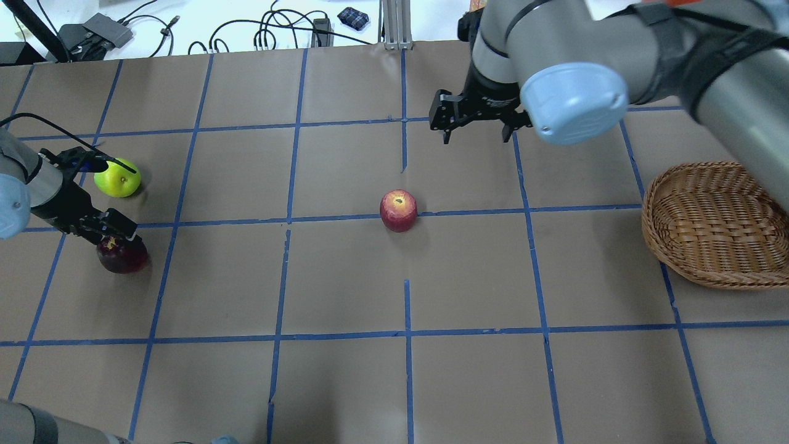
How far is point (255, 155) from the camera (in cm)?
96.6
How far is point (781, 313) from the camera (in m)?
0.769
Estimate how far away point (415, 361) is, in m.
0.766
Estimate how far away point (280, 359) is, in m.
0.775
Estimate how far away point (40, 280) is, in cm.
86.7
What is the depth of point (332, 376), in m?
0.762
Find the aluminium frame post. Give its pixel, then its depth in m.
(394, 29), 1.007 m
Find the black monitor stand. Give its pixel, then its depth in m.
(11, 53), 1.171 m
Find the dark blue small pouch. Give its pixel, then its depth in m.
(354, 19), 1.203 m
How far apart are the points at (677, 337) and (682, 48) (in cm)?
59.6
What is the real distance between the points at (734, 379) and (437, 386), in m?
0.500
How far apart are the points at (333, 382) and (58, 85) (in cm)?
103.0
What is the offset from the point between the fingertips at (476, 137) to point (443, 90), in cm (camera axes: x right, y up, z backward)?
-6.1, 4.3, 9.5
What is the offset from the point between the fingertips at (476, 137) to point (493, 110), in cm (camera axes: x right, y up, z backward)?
-0.2, 0.8, 12.8
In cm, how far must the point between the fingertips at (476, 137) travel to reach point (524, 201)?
27.3
